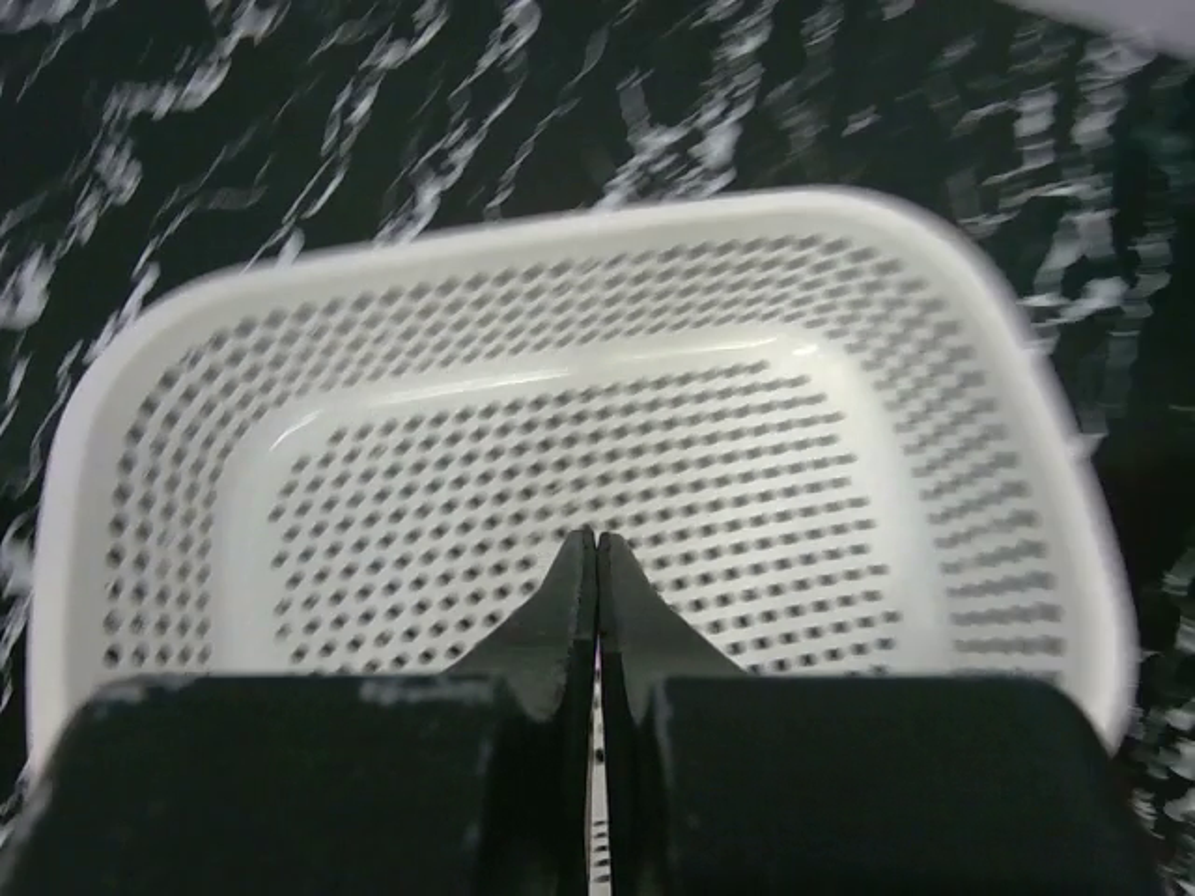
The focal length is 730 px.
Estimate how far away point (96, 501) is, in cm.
25.6
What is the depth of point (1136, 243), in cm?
39.1
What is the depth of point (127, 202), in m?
0.380
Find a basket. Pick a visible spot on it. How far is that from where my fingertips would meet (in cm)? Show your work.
Where the fingertips would meet: at (596, 551), depth ≈ 14.9 cm
Basket: at (325, 465), depth ≈ 34.1 cm
Ahead = object depth − fingertip depth = 34.1 − 14.9 = 19.2 cm
Right of the fingertips ≈ -12.9 cm
Down from the fingertips ≈ -1.5 cm
Distance = √(ahead² + right² + down²) = √(19.2² + (-12.9)² + (-1.5)²) = 23.2 cm
